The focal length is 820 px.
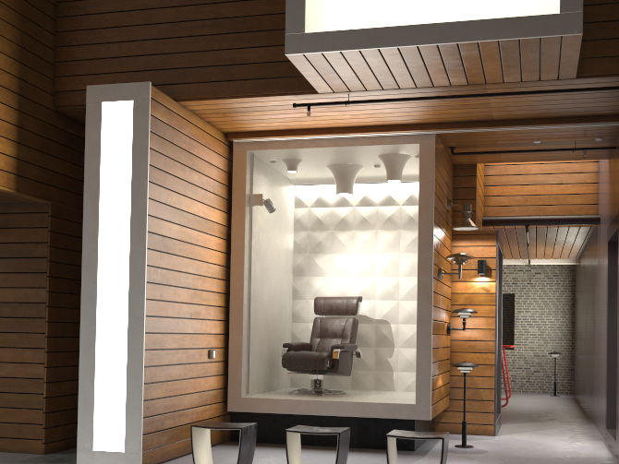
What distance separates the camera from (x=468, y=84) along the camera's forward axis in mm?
6487

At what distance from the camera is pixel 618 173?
7.83 m

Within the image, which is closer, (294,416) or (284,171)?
(294,416)

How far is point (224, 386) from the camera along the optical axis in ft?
26.4

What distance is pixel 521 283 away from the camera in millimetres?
16645

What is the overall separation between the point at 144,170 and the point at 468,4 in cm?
318

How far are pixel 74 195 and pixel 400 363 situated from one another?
13.2ft

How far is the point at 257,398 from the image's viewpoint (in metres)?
7.92

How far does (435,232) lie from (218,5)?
2.82 m

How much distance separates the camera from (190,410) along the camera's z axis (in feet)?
23.7

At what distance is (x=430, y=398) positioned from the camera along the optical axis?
24.5ft

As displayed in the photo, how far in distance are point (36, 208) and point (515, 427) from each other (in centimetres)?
612

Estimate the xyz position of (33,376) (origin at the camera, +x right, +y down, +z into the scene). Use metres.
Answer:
(-2.43, 1.28, 7.18)

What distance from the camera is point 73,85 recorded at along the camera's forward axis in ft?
24.3

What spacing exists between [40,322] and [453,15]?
4532mm

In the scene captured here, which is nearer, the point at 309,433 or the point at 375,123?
the point at 309,433

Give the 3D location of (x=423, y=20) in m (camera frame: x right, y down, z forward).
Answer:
(1.01, -1.86, 7.45)

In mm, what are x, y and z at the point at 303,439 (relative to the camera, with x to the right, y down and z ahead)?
(-61, 2050, 7934)

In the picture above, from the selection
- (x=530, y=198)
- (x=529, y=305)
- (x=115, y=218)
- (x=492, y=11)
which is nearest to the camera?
(x=115, y=218)

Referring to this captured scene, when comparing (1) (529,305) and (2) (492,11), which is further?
(1) (529,305)

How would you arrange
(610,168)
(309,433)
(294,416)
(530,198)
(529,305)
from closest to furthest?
(309,433) < (294,416) < (610,168) < (530,198) < (529,305)

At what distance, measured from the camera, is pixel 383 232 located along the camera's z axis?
9.50 m

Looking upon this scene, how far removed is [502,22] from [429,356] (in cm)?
323
